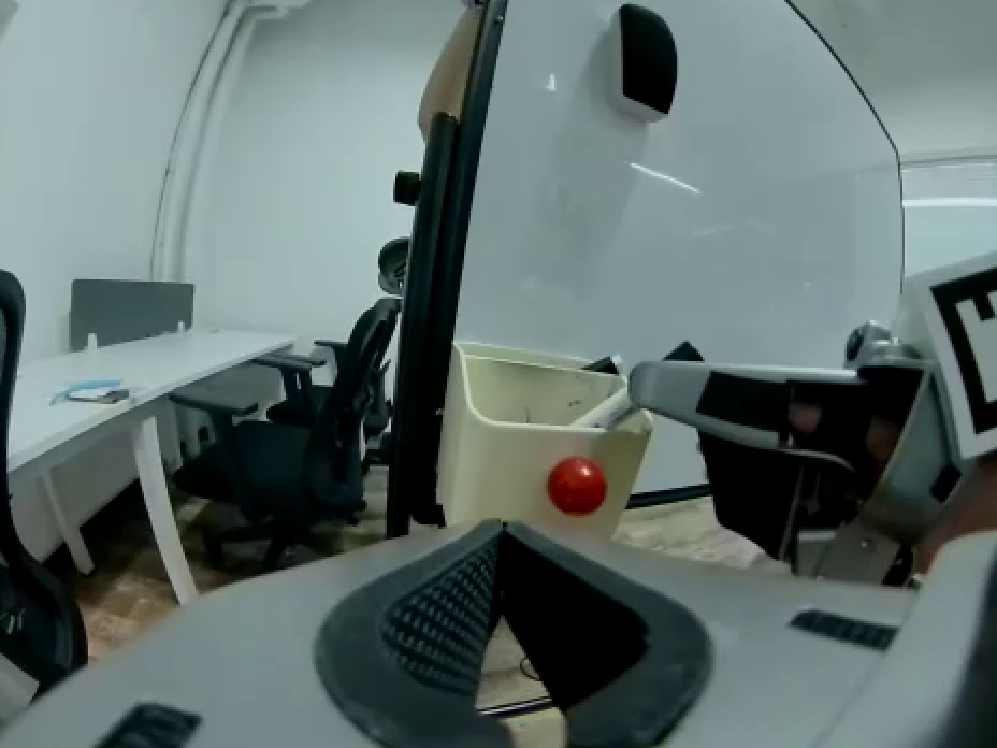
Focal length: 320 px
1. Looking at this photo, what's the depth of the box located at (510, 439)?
159 millimeters from the camera.
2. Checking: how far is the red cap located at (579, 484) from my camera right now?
Roughly 156 millimeters from the viewpoint.
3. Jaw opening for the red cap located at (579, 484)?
Roughly 31 millimeters.
